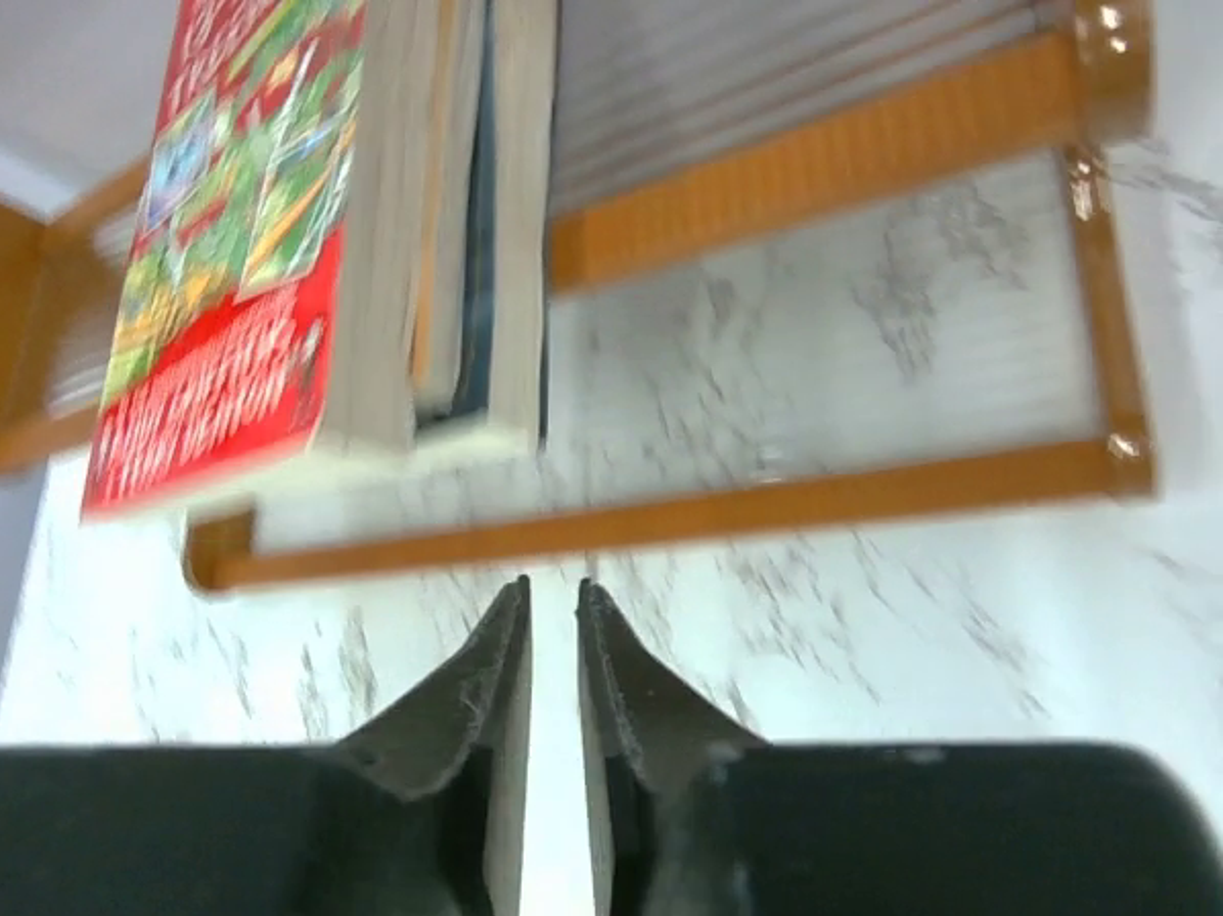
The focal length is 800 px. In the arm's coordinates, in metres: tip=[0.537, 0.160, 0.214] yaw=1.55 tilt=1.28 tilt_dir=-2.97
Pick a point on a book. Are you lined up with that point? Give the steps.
Book: at (256, 379)
Spot straight below the gripper: (835, 697)
Gap right in the picture ≈ -0.066 m
Gap up in the picture ≈ 0.057 m
Picture right, in the arm's axes = (cos(yaw), sin(yaw)) = (cos(1.55), sin(1.55)) = (0.021, 1.000)
Picture up, in the arm's axes = (-sin(yaw), cos(yaw)) = (-1.000, 0.021)
Move = gap right × picture right + gap up × picture up = -0.066 × (0.021, 1.000) + 0.057 × (-1.000, 0.021) = (-0.058, -0.065) m
Target = tip + move = (0.537, 0.160) + (-0.058, -0.065) = (0.479, 0.095) m
Length of the move = √((-0.058)² + (-0.065)²) = 0.087 m
Lined up (within 0.02 m)? 0.087 ≥ 0.02, so no
